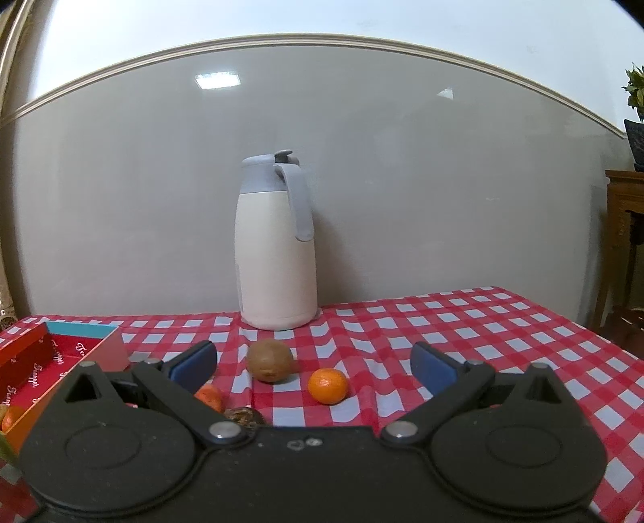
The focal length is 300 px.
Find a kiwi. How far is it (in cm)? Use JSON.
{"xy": [270, 360], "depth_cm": 29.8}
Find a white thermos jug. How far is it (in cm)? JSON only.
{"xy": [278, 250], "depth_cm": 41.3}
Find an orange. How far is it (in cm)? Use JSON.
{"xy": [328, 385], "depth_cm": 26.1}
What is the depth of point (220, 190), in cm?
51.5
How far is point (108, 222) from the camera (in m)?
0.499
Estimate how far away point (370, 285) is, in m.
0.583
